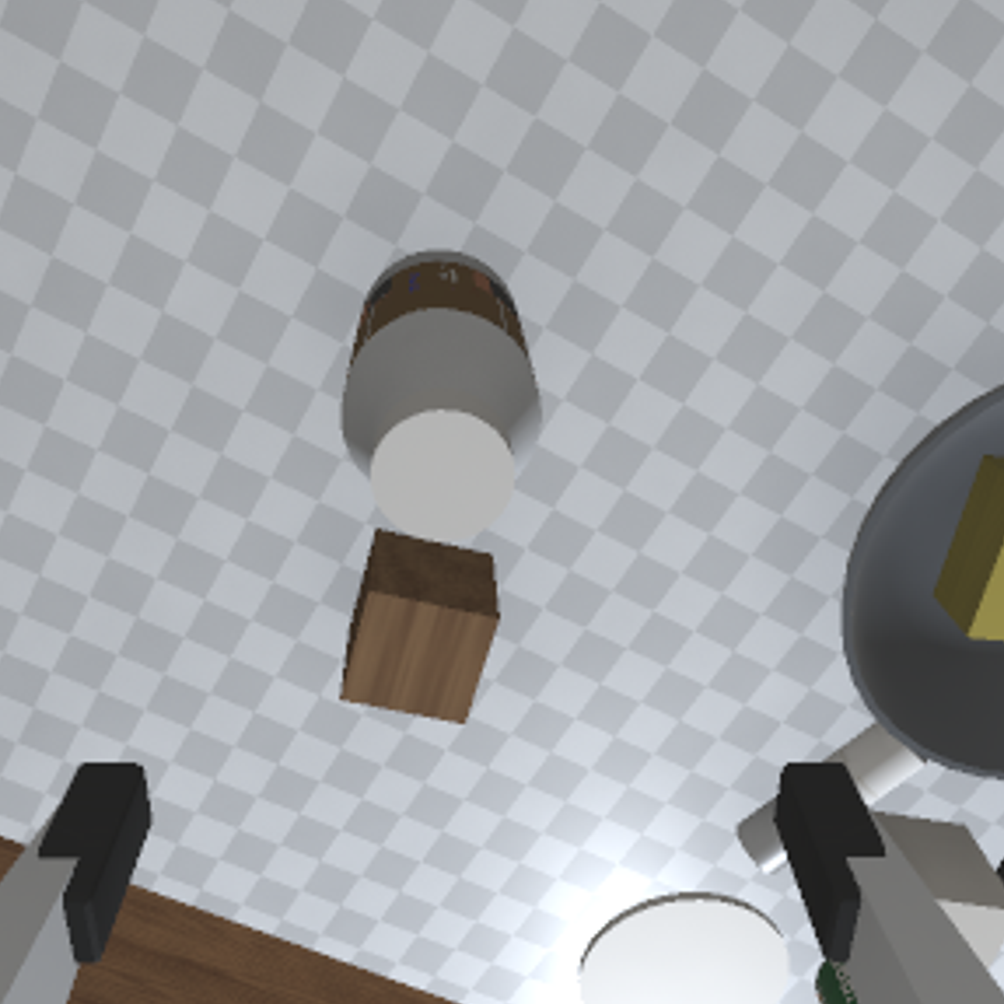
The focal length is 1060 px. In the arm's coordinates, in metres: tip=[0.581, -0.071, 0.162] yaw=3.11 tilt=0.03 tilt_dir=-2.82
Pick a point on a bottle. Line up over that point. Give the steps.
Bottle: pixel (442, 397)
Going straight down, the gripper lands at: (449, 420)
Gap right in the image ~ -0.002 m
Gap up in the image ~ 0.003 m
Image right, in the arm's axes = (cos(yaw), sin(yaw)) = (cos(3.11), sin(3.11)) = (-1.000, 0.032)
Image up, in the arm's axes = (-sin(yaw), cos(yaw)) = (-0.032, -1.000)
Move = gap right * image right + gap up * image up = -0.002 * (-1.000, 0.032) + 0.003 * (-0.032, -1.000) = (0.002, -0.003) m
Goal = tip + move = (0.581, -0.071) + (0.002, -0.003) = (0.583, -0.074) m
Distance to move = sqrt(0.002**2 + (-0.003)**2) = 0.004 m
Lined up before the move (within 0.02 m)? 0.004 < 0.02, so yes
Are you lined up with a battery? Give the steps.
Battery: pixel (872, 774)
Going straight down, the gripper lands at: (449, 420)
Gap right in the image ~ 0.147 m
Gap up in the image ~ -0.167 m
Image right, in the arm's axes = (cos(yaw), sin(yaw)) = (cos(3.11), sin(3.11)) = (-1.000, 0.032)
Image up, in the arm's axes = (-sin(yaw), cos(yaw)) = (-0.032, -1.000)
Move = gap right * image right + gap up * image up = 0.147 * (-1.000, 0.032) + (-0.167) * (-0.032, -1.000) = (-0.142, 0.172) m
Goal = tip + move = (0.581, -0.071) + (-0.142, 0.172) = (0.439, 0.101) m
Distance to move = sqrt((-0.142)**2 + 0.172**2) = 0.223 m
Lined up (within 0.02 m)? 0.223 >= 0.02, so no
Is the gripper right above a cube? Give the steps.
Cube: pixel (421, 627)
Going straight down, the gripper lands at: (449, 420)
Gap right in the image ~ -0.008 m
Gap up in the image ~ -0.092 m
Image right, in the arm's axes = (cos(yaw), sin(yaw)) = (cos(3.11), sin(3.11)) = (-1.000, 0.032)
Image up, in the arm's axes = (-sin(yaw), cos(yaw)) = (-0.032, -1.000)
Move = gap right * image right + gap up * image up = -0.008 * (-1.000, 0.032) + (-0.092) * (-0.032, -1.000) = (0.011, 0.092) m
Goal = tip + move = (0.581, -0.071) + (0.011, 0.092) = (0.592, 0.021) m
Distance to move = sqrt(0.011**2 + 0.092**2) = 0.093 m
Lined up (within 0.02 m)? 0.093 >= 0.02, so no
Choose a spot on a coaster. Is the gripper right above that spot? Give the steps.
Coaster: pixel (683, 970)
Going straight down, the gripper lands at: (449, 420)
Gap right in the image ~ 0.094 m
Gap up in the image ~ -0.278 m
Image right, in the arm's axes = (cos(yaw), sin(yaw)) = (cos(3.11), sin(3.11)) = (-1.000, 0.032)
Image up, in the arm's axes = (-sin(yaw), cos(yaw)) = (-0.032, -1.000)
Move = gap right * image right + gap up * image up = 0.094 * (-1.000, 0.032) + (-0.278) * (-0.032, -1.000) = (-0.085, 0.281) m
Goal = tip + move = (0.581, -0.071) + (-0.085, 0.281) = (0.496, 0.210) m
Distance to move = sqrt((-0.085)**2 + 0.281**2) = 0.294 m
Lined up (within 0.02 m)? 0.294 >= 0.02, so no
